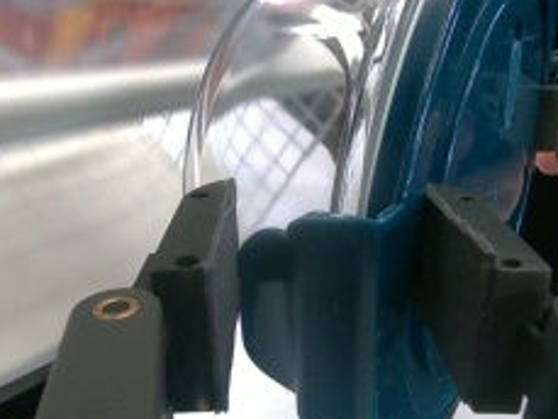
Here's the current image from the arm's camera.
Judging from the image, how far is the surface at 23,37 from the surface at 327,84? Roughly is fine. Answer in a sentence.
It's about 9 centimetres.

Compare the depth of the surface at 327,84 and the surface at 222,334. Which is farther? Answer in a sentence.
The more distant is the surface at 327,84.

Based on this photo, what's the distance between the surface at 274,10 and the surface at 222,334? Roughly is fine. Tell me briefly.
Somewhere around 10 centimetres.

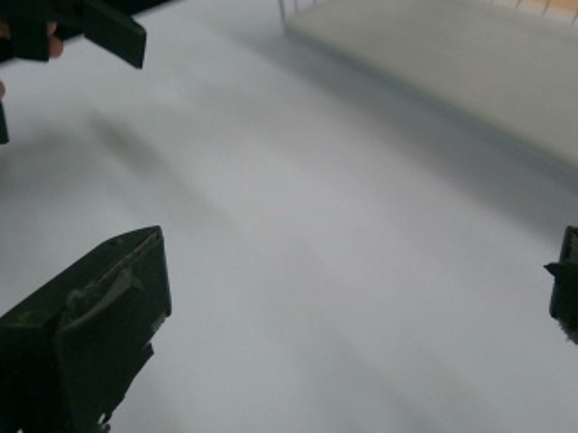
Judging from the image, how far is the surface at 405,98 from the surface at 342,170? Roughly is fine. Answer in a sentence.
It's about 9 centimetres.

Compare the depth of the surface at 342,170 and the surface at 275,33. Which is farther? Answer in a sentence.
The more distant is the surface at 275,33.

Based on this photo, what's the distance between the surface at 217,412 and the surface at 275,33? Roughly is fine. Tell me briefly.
Somewhere around 34 centimetres.

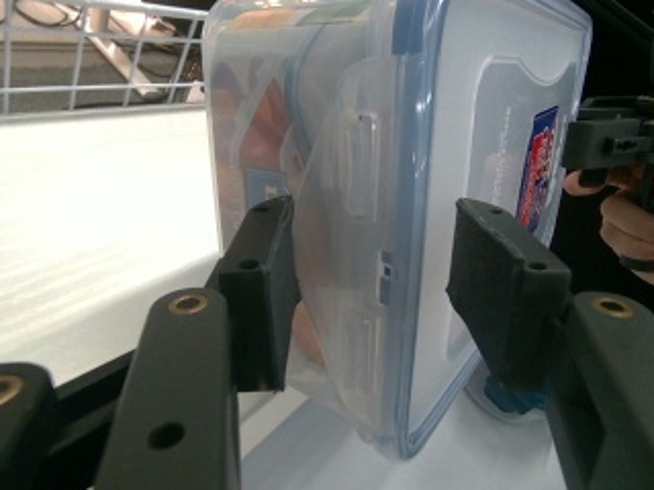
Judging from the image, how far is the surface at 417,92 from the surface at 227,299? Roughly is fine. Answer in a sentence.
It's about 6 centimetres.

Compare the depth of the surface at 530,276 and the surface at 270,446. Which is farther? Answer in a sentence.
The more distant is the surface at 270,446.

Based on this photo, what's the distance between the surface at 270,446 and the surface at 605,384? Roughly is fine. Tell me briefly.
Somewhere around 33 centimetres.

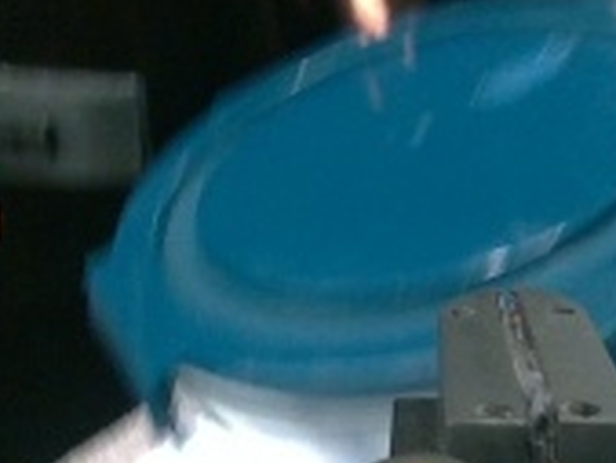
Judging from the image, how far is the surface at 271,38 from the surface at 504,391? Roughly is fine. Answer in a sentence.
It's about 134 centimetres.

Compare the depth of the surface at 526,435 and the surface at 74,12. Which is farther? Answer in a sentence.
The more distant is the surface at 74,12.

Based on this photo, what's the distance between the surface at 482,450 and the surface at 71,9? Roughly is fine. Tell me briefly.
Somewhere around 122 centimetres.

